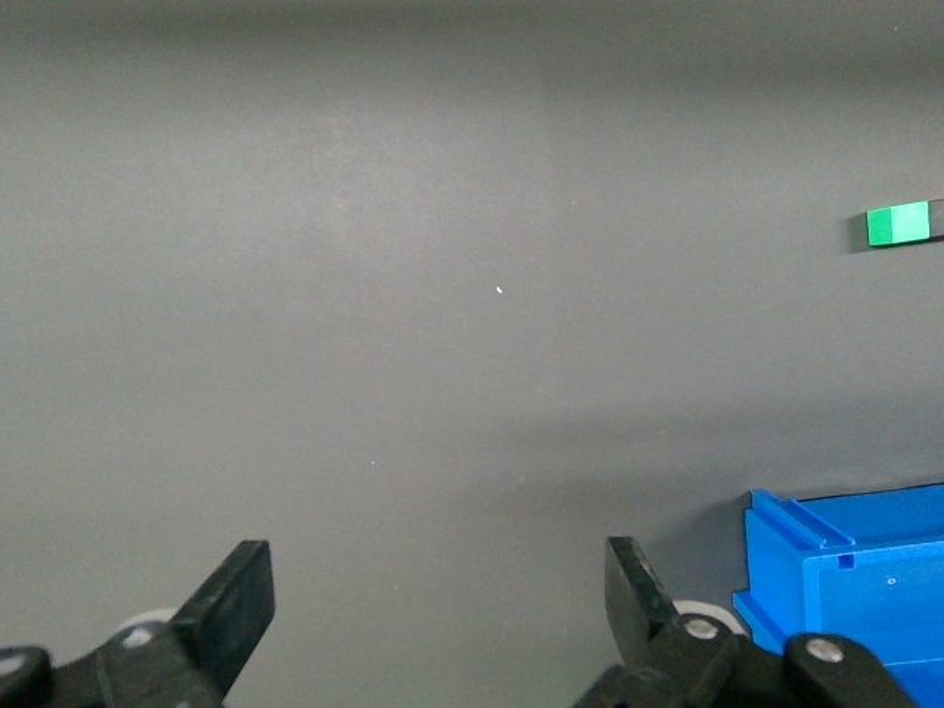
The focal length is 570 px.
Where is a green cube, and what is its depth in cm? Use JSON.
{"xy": [906, 221], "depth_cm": 55.5}
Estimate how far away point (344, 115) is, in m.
0.561
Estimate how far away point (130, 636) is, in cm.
10.5
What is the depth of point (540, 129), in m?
0.565
